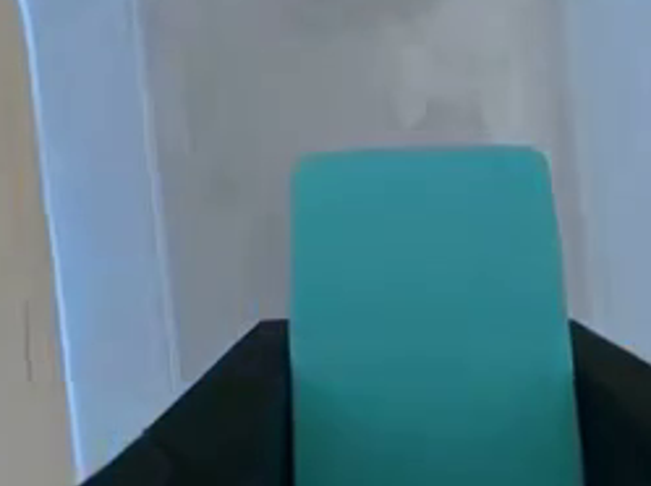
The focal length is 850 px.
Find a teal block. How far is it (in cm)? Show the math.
Pixel: (432, 359)
Edge pixels: (290, 343), (567, 335)
Apparent size = √((567 − 290)² + (343 − 335)²) = 277 px
Real size ≈ 2.8 cm
Depth = focal length × real size / apparent size = 850 × 2.8 / 277 = 8.6 cm
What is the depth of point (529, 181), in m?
0.092
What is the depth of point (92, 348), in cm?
23.9
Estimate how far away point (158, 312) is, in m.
0.237
